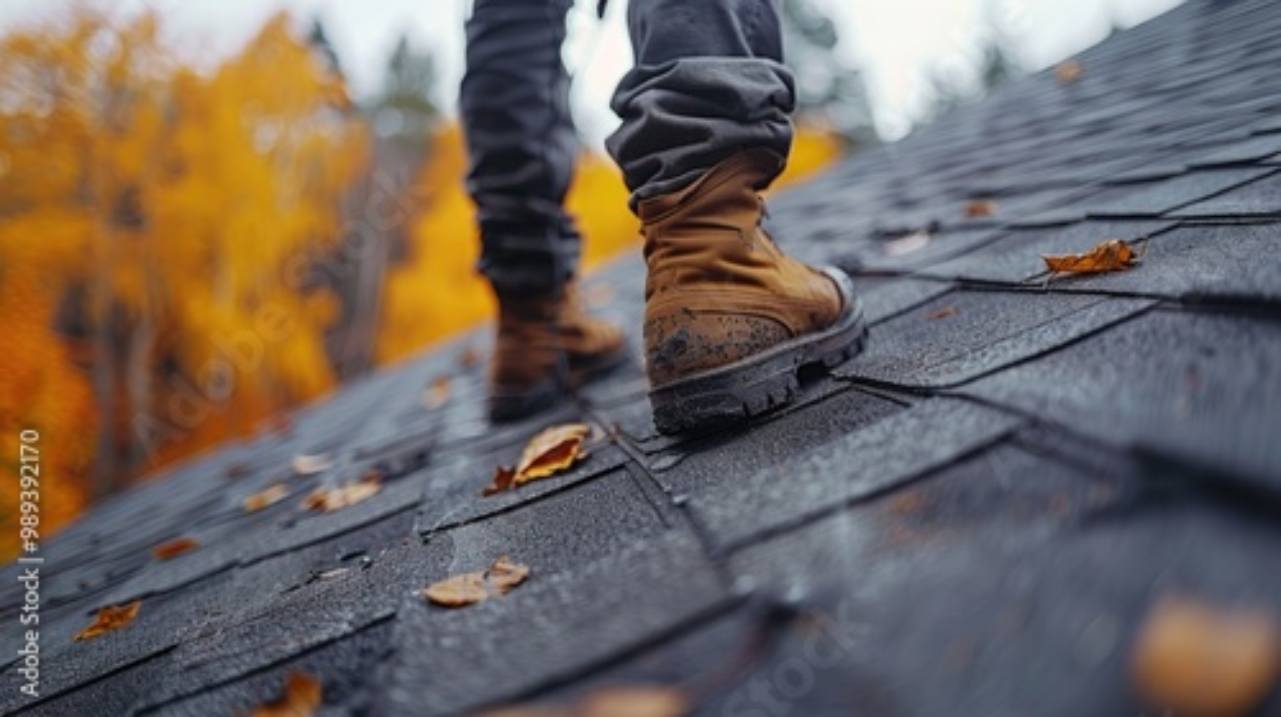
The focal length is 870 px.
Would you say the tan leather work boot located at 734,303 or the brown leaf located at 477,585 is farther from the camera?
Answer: The tan leather work boot
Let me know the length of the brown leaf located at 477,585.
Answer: 6.4 centimetres
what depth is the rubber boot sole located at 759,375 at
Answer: 66.6 centimetres
